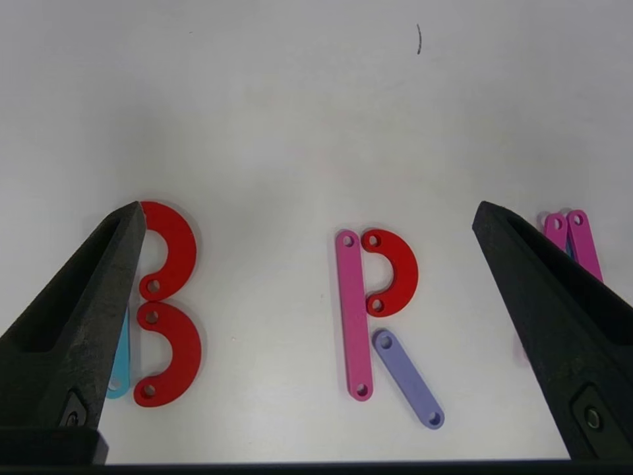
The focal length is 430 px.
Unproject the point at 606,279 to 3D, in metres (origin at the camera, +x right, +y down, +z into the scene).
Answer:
(0.260, 0.038, 0.404)

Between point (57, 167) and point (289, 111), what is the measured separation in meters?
0.181

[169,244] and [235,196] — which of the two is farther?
[235,196]

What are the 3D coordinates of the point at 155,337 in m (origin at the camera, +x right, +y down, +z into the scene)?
(-0.117, 0.072, 0.298)

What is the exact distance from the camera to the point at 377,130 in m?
0.362

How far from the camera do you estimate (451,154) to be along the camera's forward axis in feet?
1.238

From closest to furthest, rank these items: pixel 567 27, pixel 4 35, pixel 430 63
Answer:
pixel 4 35 < pixel 430 63 < pixel 567 27

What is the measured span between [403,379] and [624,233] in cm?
25.4

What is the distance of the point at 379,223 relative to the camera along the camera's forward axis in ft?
1.157

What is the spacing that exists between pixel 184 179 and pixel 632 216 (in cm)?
40.6

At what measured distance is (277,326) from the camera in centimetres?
32.2

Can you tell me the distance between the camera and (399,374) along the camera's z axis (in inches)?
13.31

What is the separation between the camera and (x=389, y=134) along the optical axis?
364 mm

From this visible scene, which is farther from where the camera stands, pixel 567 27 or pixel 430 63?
pixel 567 27

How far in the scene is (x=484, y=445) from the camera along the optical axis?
0.355m

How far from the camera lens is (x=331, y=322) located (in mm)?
333

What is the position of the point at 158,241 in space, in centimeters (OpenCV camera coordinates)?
(-11.7, 0.3, 30.5)

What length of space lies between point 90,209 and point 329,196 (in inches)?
7.16

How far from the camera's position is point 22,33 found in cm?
29.8

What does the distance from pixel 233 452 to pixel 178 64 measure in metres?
0.296

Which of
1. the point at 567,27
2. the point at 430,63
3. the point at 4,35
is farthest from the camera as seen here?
the point at 567,27

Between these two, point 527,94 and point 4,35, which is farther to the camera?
point 527,94

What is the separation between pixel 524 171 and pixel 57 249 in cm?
39.0
